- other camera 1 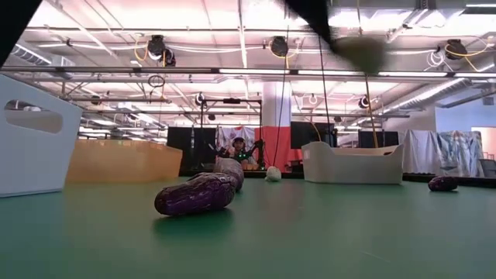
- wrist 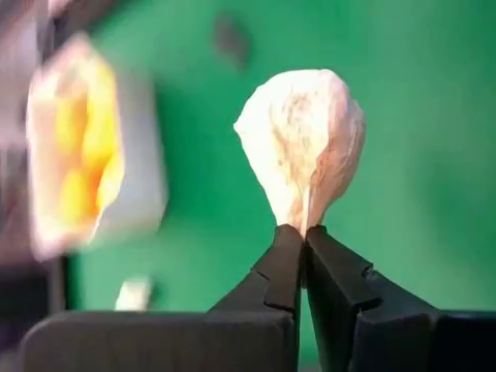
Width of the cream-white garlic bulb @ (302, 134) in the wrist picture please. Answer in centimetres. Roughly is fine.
4
